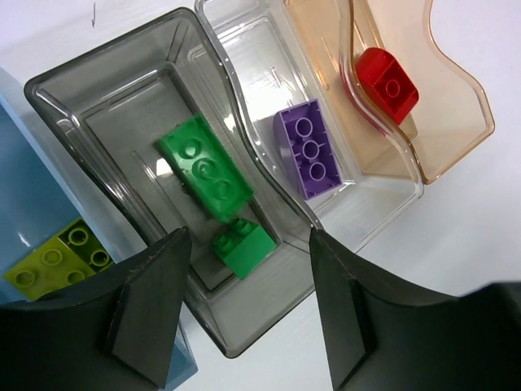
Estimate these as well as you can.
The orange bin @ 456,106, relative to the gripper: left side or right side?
Right.
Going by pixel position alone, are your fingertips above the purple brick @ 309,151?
No.
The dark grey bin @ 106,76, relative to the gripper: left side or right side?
Left.
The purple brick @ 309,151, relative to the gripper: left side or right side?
Right.
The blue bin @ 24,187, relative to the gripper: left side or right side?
Left.
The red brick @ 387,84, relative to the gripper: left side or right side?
Right.
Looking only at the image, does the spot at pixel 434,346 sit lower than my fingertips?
Yes.
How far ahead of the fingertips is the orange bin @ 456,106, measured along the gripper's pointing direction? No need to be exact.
Approximately 5 inches.
